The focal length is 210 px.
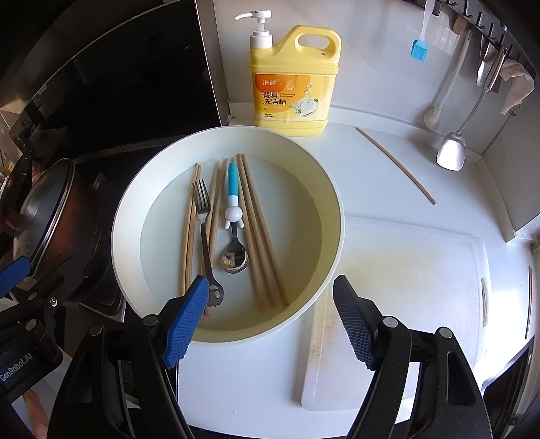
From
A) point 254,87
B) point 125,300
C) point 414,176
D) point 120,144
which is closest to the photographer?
point 125,300

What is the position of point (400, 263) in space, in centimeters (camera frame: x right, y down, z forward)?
(19.0, 4.8, 26.1)

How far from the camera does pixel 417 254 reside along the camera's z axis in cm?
26.5

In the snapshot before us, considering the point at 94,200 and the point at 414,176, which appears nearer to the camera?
the point at 94,200

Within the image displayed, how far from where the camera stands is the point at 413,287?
0.803ft

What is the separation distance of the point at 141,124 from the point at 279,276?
412 millimetres

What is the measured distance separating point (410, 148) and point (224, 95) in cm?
42.7

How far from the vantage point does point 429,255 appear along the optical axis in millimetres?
263

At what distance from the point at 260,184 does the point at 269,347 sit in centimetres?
22.6

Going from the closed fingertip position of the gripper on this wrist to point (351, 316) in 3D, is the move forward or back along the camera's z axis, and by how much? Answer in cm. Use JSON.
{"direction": "back", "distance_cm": 4.2}

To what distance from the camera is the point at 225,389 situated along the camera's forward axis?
0.679 ft

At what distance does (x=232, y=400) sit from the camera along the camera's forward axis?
0.200 meters

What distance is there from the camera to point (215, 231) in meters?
0.270

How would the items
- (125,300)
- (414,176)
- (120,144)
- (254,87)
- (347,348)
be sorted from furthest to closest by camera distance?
1. (120,144)
2. (414,176)
3. (254,87)
4. (125,300)
5. (347,348)

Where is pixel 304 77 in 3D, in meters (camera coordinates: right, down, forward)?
(0.051, -0.234, 0.251)

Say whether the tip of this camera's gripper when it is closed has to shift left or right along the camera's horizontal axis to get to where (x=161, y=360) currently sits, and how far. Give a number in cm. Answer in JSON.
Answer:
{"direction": "left", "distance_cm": 4.1}

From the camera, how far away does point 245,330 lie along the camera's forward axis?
20.7 cm

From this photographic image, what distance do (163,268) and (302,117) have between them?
0.330m

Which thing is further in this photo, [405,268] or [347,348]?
[405,268]

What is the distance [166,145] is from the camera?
38.6cm

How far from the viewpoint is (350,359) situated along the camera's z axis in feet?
0.701

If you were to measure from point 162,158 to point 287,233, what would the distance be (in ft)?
0.715

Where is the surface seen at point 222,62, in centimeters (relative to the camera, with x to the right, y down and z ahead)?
(-9.4, -32.2, 29.4)

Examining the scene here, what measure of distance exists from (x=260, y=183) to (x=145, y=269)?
20.9cm

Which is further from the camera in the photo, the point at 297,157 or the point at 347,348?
the point at 297,157

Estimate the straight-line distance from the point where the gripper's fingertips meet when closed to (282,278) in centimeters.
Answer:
12.1

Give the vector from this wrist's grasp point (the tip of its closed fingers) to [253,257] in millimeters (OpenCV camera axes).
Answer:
(-23, -4, 123)
